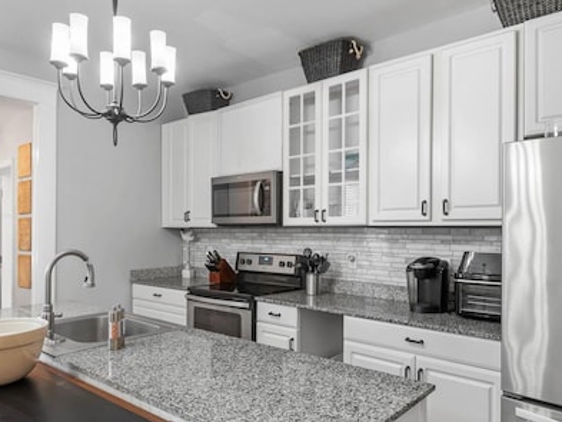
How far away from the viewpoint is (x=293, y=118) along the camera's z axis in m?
3.28

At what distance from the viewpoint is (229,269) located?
3699 millimetres

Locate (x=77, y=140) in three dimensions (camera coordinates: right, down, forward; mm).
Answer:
(-1708, -581, 3668)

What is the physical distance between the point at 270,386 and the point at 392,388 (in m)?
0.35

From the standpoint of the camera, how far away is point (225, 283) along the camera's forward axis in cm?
363

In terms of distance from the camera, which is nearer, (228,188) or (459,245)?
(459,245)

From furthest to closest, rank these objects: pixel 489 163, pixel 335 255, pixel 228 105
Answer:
pixel 228 105 → pixel 335 255 → pixel 489 163

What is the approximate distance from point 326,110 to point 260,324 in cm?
153

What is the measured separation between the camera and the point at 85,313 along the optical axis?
2.17 m

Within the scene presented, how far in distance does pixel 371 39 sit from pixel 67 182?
8.58 feet

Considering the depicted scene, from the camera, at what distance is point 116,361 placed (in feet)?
4.70

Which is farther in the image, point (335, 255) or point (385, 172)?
point (335, 255)

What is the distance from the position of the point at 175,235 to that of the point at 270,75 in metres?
1.83

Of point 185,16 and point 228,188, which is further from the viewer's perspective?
point 228,188

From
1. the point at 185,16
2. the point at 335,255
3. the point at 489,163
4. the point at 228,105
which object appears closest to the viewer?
the point at 489,163

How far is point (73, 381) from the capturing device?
4.49 ft

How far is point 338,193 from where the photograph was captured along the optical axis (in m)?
3.01

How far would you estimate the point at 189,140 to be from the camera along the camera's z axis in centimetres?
403

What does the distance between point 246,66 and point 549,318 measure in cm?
282

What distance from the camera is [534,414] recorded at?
5.72 ft

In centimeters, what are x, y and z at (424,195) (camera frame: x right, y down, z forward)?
(82, -9, 255)

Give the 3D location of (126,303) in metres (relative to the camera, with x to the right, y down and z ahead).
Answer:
(-1.43, 0.87, 3.96)

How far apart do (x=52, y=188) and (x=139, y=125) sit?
997mm
